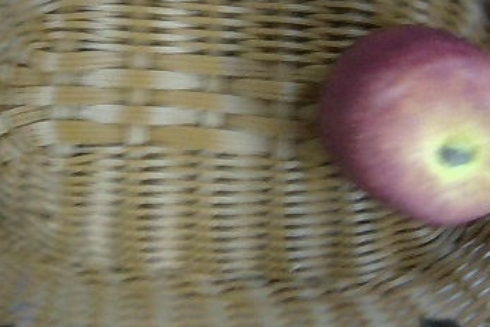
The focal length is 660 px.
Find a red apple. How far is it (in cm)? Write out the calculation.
Position in the image: (432, 125)
Opposite edges: (384, 203), (476, 46)
Size in the image = √((476 − 384)² + (203 − 46)²) = 182 px
True size ≈ 6.7 cm
Distance from the camera = focal length × true size / size in the image = 660 × 6.7 / 182 = 24.3 cm
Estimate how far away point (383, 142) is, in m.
0.240
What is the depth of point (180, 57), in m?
0.290
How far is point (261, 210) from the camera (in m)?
0.301
